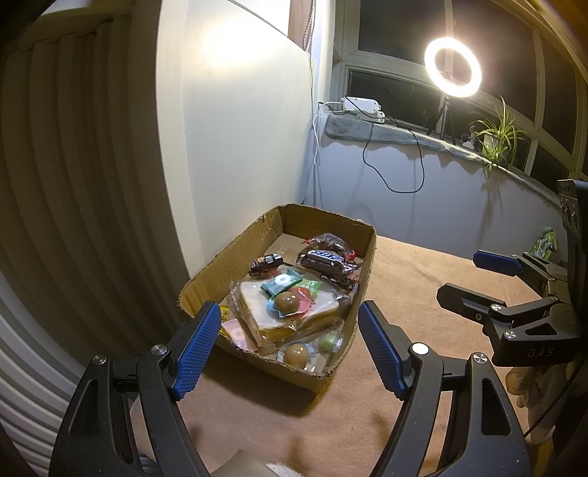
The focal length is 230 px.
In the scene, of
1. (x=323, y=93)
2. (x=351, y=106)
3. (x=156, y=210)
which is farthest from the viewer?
(x=323, y=93)

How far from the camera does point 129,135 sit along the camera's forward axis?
152 millimetres

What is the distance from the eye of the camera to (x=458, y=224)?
70.9 cm

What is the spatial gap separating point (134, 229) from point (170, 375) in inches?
8.91

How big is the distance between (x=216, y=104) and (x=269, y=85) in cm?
17.0

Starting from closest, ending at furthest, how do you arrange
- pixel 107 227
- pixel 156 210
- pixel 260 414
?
pixel 260 414 → pixel 156 210 → pixel 107 227

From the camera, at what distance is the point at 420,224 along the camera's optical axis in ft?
2.525

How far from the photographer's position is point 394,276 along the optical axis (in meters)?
0.334

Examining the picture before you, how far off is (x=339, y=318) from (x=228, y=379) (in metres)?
0.141

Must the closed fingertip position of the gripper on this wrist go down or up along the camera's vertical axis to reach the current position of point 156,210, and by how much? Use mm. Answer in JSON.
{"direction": "up", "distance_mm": 67}

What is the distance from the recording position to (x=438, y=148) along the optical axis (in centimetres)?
59.3

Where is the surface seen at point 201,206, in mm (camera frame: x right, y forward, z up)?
(-102, 245, 42)

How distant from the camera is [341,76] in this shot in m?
1.098

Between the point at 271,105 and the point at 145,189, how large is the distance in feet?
0.966

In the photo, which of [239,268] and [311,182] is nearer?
[239,268]

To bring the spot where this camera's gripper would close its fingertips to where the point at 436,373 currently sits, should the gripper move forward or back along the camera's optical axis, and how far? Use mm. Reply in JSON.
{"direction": "back", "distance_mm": 76}

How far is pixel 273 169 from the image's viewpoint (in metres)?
0.463

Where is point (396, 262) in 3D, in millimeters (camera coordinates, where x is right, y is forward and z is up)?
(186, 362, -33)

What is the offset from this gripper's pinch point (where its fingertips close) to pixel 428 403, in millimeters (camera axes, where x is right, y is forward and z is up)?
(40, -87, -11)

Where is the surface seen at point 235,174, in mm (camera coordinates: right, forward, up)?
(-78, 310, 99)

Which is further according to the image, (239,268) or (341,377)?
(239,268)

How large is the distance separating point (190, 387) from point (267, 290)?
17.8 centimetres

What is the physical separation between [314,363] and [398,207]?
72.3cm

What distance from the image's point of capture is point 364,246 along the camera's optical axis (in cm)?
35.3

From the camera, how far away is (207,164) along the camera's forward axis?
0.778 ft

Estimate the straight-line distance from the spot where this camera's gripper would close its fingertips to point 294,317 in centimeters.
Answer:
9.9

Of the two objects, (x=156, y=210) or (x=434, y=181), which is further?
(x=434, y=181)
